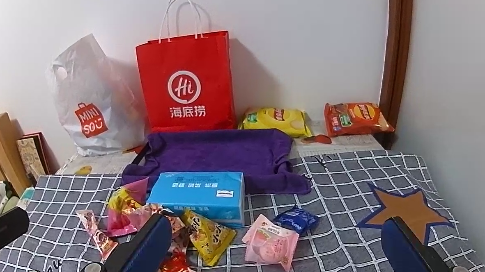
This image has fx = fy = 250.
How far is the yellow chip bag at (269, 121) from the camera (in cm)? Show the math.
True size ≈ 16.8 cm
Edge pixels: (242, 120), (305, 123)
Size in the image = √((305 − 242)² + (123 − 120)²) = 63 px
Distance = focal length × true size ÷ size in the image = 250 × 16.8 ÷ 63 = 66.7 cm
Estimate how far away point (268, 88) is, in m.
0.708
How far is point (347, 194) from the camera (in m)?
0.458
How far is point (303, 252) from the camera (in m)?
0.352
